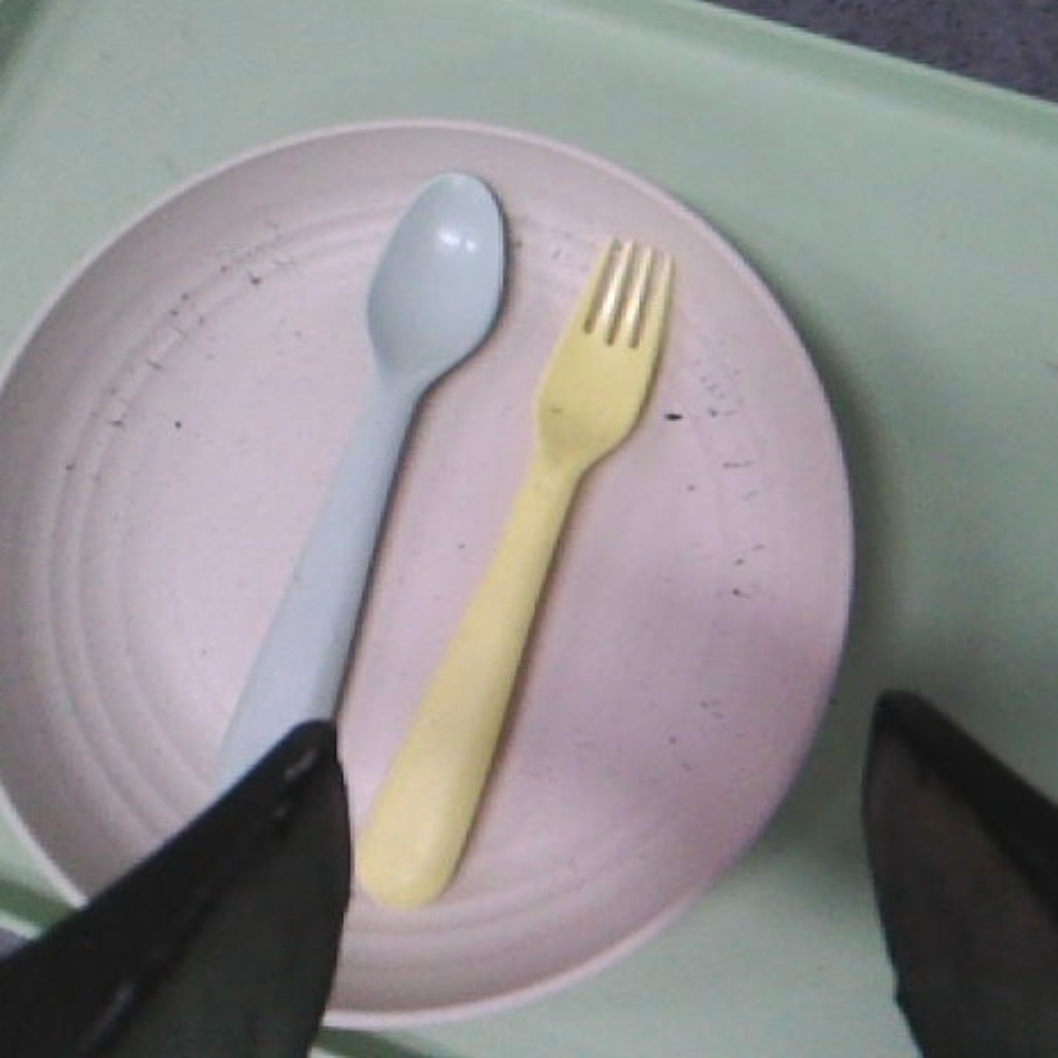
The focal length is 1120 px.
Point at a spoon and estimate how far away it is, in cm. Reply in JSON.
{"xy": [365, 469], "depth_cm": 26.2}
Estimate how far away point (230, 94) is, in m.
0.299
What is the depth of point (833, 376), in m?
0.274
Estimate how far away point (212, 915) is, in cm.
7.8
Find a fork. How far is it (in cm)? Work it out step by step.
Pixel: (524, 558)
Opposite edges: (389, 904), (651, 249)
Size in pixels = √((651 - 389)² + (904 - 249)²) = 705 px
Actual size ≈ 15.9 cm
Distance = focal length · actual size / size in pixels = 1120 · 15.9 / 705 = 25.3 cm
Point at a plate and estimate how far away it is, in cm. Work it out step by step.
Pixel: (717, 538)
Opposite edges: (12, 367), (804, 752)
Size in pixels = √((804 - 12)² + (752 - 367)²) = 881 px
Actual size ≈ 19.4 cm
Distance = focal length · actual size / size in pixels = 1120 · 19.4 / 881 = 24.7 cm
